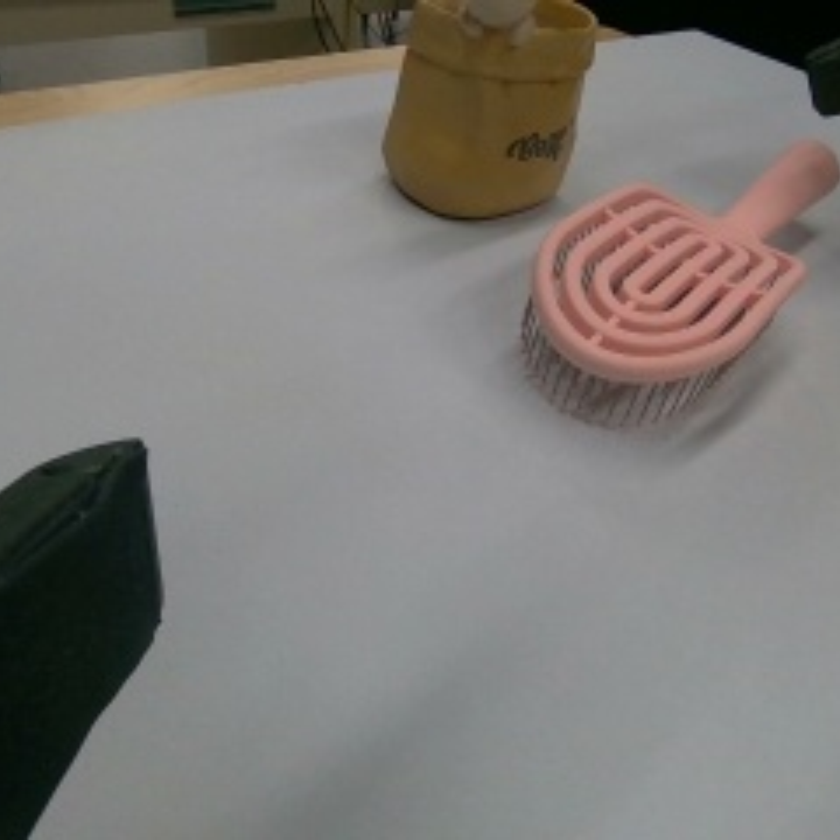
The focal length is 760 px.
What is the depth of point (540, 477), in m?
0.217
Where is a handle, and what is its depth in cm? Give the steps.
Position in the image: (803, 173)
Opposite edges: (764, 173), (804, 212)
Size in pixels = sqrt((804 - 764)^2 + (212 - 173)^2) = 56 px
Actual size ≈ 2.5 cm
Distance from the camera = focal length * actual size / size in pixels = 760 * 2.5 / 56 = 33.9 cm
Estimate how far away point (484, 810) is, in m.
0.146
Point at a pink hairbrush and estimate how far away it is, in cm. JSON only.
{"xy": [666, 285], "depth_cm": 24.4}
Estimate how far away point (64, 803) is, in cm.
13.7
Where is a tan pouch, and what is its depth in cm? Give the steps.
Position in the image: (481, 134)
Opposite edges: (400, 84), (571, 122)
Size in pixels = sqrt((571 - 400)^2 + (122 - 84)^2) = 175 px
Actual size ≈ 7.3 cm
Distance from the camera = focal length * actual size / size in pixels = 760 * 7.3 / 175 = 31.7 cm
